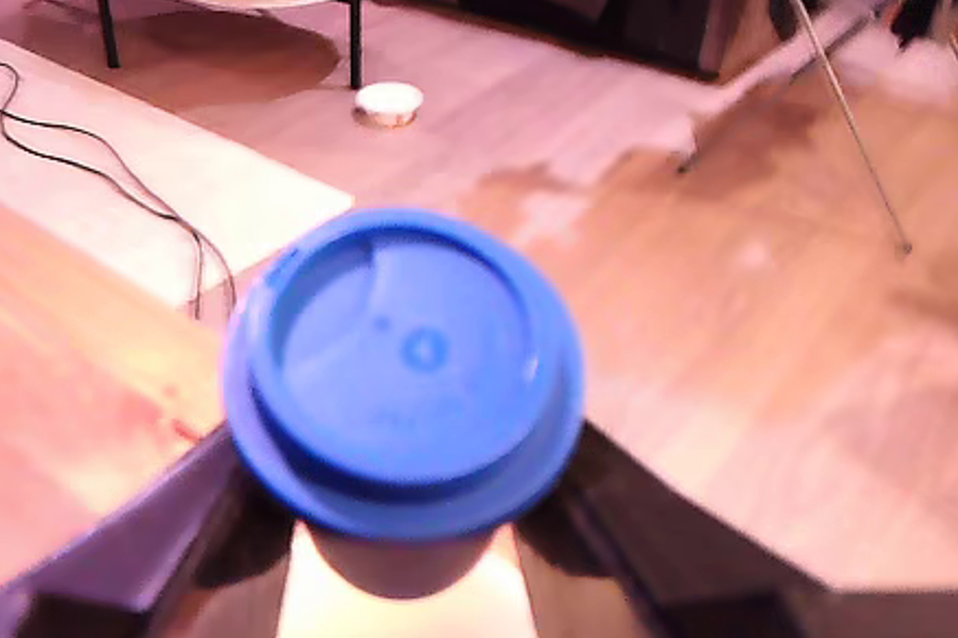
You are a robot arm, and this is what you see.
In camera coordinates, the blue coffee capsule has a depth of 96 mm.
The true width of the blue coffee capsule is 36 mm.
